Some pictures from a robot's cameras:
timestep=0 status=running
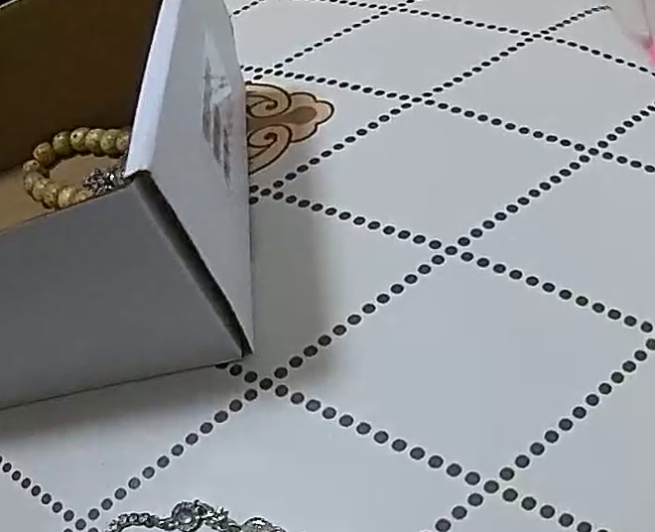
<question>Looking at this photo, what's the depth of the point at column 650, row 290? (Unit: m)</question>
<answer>The point at column 650, row 290 sits about 0.15 m away.</answer>
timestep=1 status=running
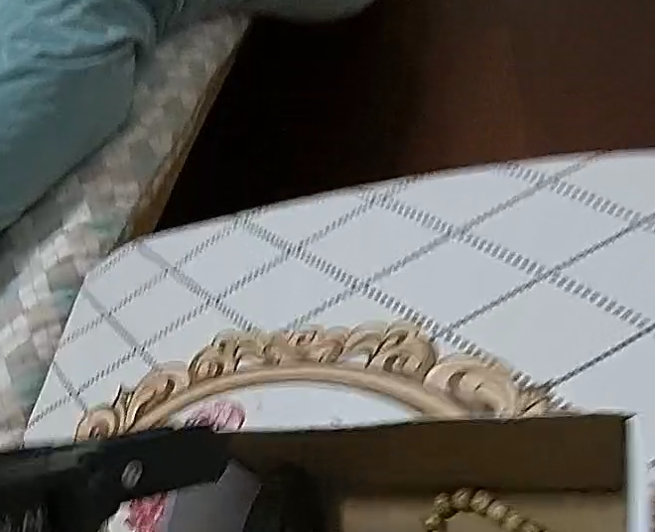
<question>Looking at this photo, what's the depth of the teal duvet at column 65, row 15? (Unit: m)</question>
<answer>Roughly 0.56 m from the viewpoint.</answer>
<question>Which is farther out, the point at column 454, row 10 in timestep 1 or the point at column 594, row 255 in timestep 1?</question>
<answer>I think the point at column 454, row 10 in timestep 1.</answer>
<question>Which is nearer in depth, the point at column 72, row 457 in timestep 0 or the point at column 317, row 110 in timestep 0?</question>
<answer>The point at column 72, row 457 in timestep 0 is nearer.</answer>
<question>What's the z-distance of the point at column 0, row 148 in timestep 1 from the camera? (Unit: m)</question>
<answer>I'd estimate 0.49 m.</answer>
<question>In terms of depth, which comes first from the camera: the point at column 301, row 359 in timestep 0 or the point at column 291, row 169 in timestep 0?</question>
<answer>The point at column 301, row 359 in timestep 0 is nearer the lens.</answer>
